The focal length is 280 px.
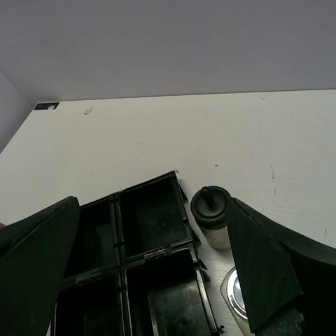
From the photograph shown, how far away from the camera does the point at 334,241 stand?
41.4 centimetres

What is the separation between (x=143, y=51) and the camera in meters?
0.67

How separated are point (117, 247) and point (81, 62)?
21.58 inches

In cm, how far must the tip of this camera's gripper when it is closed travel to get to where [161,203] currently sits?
41.0

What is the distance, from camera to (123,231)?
461 millimetres

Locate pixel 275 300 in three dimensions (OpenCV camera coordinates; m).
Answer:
(0.033, 0.041, 0.083)

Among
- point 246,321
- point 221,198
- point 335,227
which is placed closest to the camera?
point 246,321

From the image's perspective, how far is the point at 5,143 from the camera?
3.032 ft

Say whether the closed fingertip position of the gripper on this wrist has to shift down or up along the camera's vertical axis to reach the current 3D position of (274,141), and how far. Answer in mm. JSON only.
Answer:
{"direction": "up", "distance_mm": 72}

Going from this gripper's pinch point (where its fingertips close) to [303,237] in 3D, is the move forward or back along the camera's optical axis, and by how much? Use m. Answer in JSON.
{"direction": "back", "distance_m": 0.058}

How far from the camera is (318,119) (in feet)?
1.81

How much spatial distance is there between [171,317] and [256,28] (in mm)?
545

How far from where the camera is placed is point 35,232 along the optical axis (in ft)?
0.32

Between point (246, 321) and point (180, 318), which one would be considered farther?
point (180, 318)

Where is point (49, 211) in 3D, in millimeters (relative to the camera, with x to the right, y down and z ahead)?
(-50, 18, 114)

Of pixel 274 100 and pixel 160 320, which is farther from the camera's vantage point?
pixel 274 100

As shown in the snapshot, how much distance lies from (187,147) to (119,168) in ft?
0.56

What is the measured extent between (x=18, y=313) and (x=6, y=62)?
0.97m

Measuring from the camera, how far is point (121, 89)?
791mm

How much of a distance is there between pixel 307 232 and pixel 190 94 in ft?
1.47

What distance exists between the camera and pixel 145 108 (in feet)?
2.48

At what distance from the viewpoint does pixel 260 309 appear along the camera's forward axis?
0.10 meters

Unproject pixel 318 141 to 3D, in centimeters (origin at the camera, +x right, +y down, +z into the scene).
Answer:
(28.8, -5.1, 52.4)

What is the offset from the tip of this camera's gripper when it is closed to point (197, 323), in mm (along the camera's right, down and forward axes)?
(52, 217, 260)

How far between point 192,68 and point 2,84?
66.1 cm

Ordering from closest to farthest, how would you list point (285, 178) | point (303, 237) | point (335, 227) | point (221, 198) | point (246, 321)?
point (303, 237) → point (246, 321) → point (221, 198) → point (335, 227) → point (285, 178)
